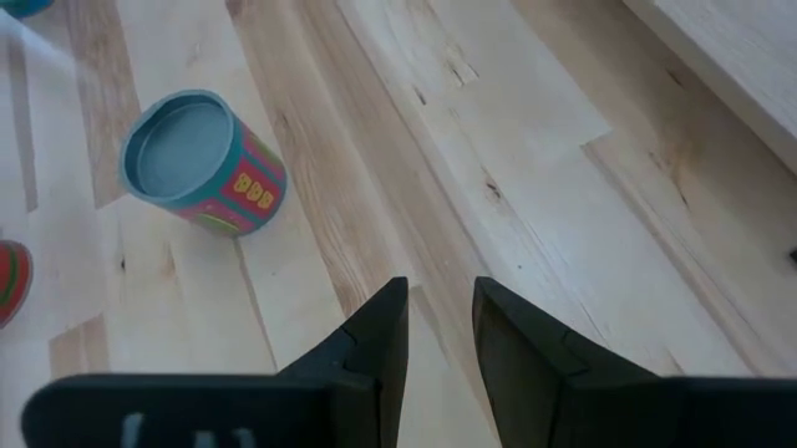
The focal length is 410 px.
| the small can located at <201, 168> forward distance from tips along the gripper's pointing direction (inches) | 4 |
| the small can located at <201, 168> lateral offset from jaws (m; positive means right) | -0.11 |
